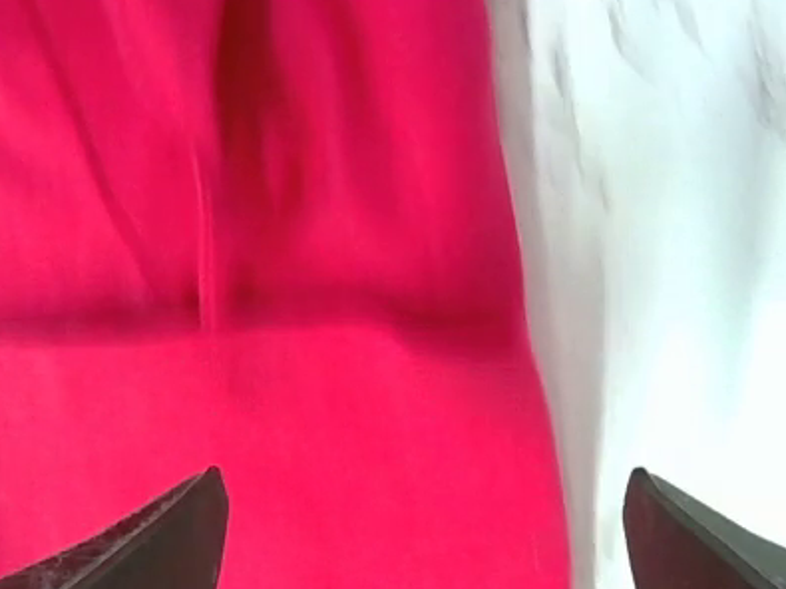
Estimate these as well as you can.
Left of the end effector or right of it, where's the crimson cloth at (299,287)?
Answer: left
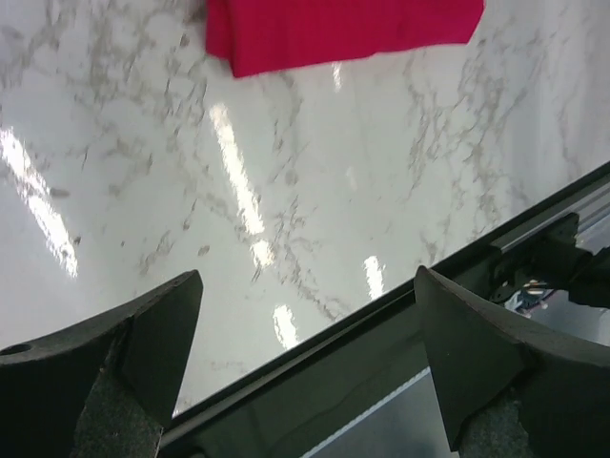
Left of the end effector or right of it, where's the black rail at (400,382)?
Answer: right
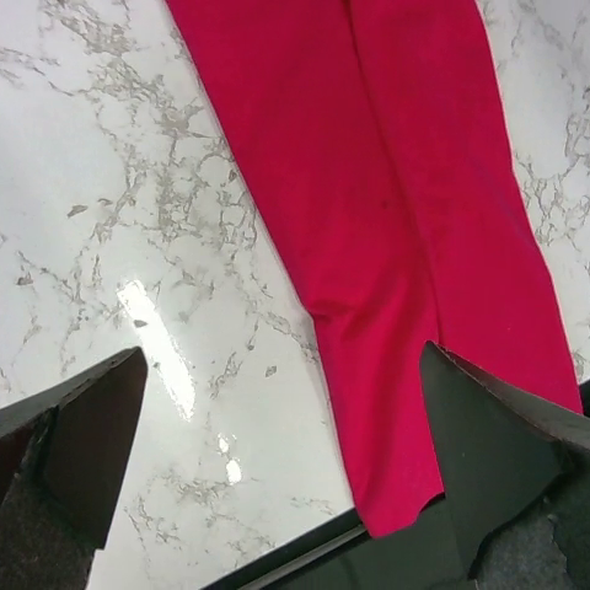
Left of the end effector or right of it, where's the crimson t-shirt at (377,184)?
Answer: right
